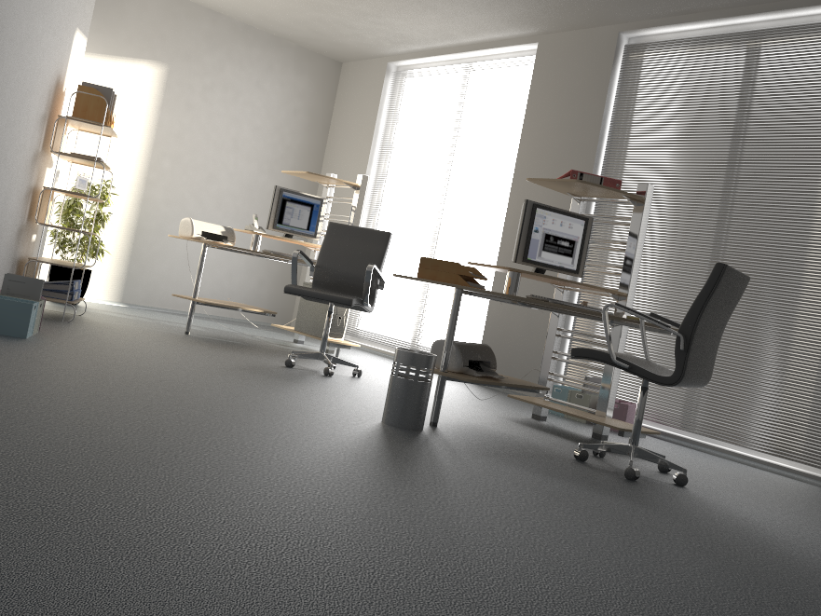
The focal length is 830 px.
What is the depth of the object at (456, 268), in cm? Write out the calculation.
Opposite edges: (417, 274), (485, 277)
True span ≈ 36.1 cm
Apparent span = √((485 - 417)² + (277 - 274)²) = 68 px
Depth = focal length · true span / apparent span = 830 · 36.1 / 68 = 440.6 cm
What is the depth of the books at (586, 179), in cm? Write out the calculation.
Opposite edges: (562, 174), (621, 185)
True span ≈ 36.5 cm
Apparent span = √((621 - 562)² + (185 - 174)²) = 60 px
Depth = focal length · true span / apparent span = 830 · 36.5 / 60 = 504.9 cm
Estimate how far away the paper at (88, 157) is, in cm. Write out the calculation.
Opposite edges: (68, 155), (104, 161)
True span ≈ 26.9 cm
Apparent span = √((104 - 68)² + (161 - 155)²) = 36 px
Depth = focal length · true span / apparent span = 830 · 26.9 / 36 = 620.2 cm
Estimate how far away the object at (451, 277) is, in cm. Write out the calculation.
Opposite edges: (417, 275), (483, 286)
True span ≈ 36.1 cm
Apparent span = √((483 - 417)² + (286 - 275)²) = 67 px
Depth = focal length · true span / apparent span = 830 · 36.1 / 67 = 447.2 cm
